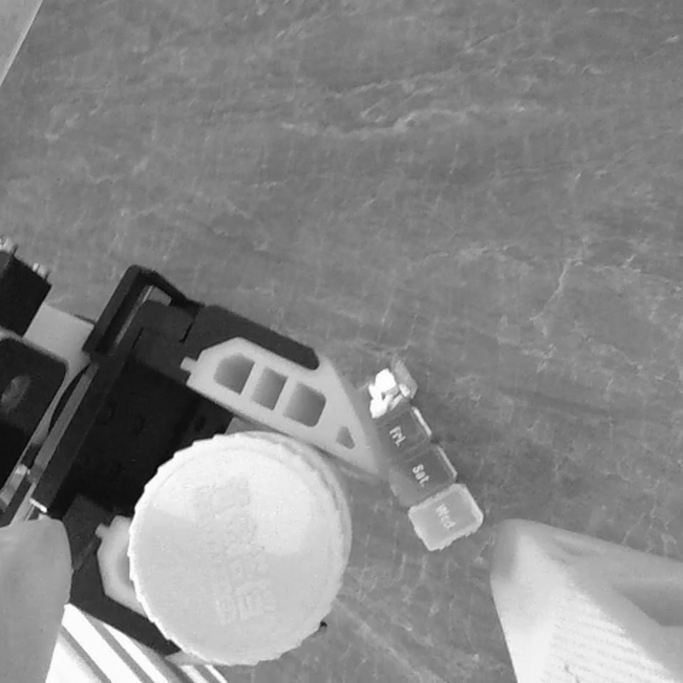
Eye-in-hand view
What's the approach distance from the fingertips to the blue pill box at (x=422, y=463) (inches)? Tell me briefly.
The blue pill box at (x=422, y=463): 8.4 inches.
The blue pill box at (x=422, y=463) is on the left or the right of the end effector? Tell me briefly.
It's right for the blue pill box at (x=422, y=463).
